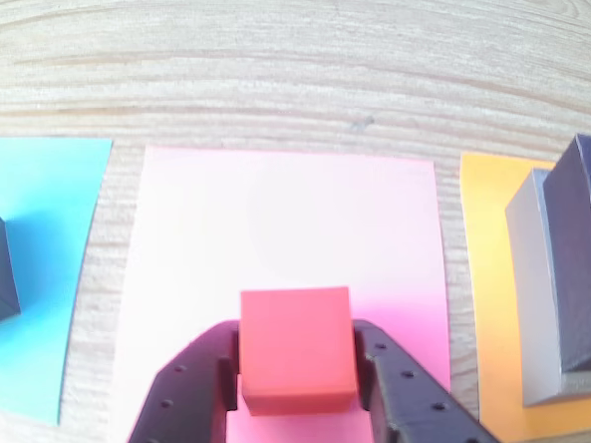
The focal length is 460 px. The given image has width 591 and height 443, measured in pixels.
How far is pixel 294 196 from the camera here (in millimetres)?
191

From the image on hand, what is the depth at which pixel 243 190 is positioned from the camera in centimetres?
19.2

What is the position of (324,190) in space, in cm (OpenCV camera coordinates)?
(1.2, -1.3, 19.3)

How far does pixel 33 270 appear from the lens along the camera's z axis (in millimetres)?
172

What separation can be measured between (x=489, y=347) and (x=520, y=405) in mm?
30

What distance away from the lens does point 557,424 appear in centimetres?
14.9

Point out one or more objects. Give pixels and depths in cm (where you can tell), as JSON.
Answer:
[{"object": "pink paper square", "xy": [282, 230], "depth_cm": 18.5}, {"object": "tiny red cube", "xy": [296, 350]}, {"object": "blue paper", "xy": [52, 250]}]

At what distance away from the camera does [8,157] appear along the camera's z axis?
0.644 feet

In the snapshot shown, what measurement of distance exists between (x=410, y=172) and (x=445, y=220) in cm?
2.7

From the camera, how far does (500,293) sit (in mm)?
176

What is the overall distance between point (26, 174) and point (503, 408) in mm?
241

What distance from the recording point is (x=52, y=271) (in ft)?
0.56

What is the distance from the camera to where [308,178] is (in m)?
0.20

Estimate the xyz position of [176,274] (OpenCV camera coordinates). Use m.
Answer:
(-0.047, 0.021, 0.175)

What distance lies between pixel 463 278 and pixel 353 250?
4.9cm
